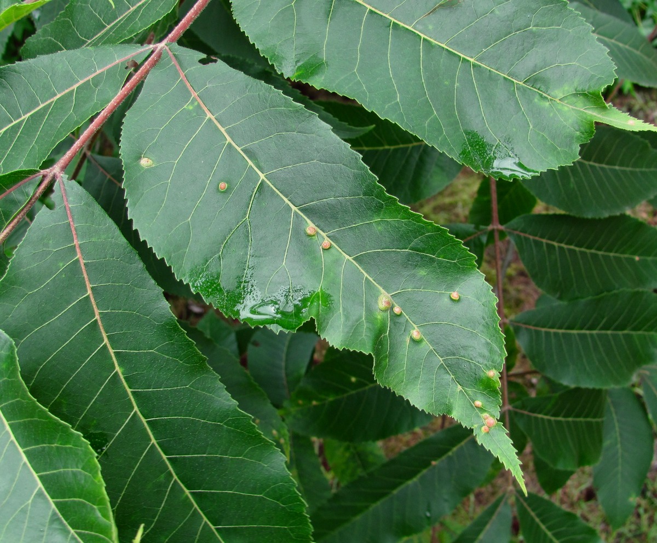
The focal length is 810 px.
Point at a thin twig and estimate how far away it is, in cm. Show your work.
Position in the image: (500, 298)
Edges: (493, 180), (511, 484)
Size in the image = sqrt((511 - 493)^2 + (484 - 180)^2) = 305 px
Real size ≈ 12.0 cm
Depth = focal length * real size / size in the image = 810 * 12.0 / 305 = 31.9 cm
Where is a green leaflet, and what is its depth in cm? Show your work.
Position in the image: (272, 252)
Edges: (137, 101), (518, 468)
Size in the image = sqrt((518 - 137)^2 + (468 - 101)^2) = 529 px
Real size ≈ 13.0 cm
Depth = focal length * real size / size in the image = 810 * 13.0 / 529 = 19.9 cm
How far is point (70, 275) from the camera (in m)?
0.202
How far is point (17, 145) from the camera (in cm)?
21.7
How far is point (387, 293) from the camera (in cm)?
19.5
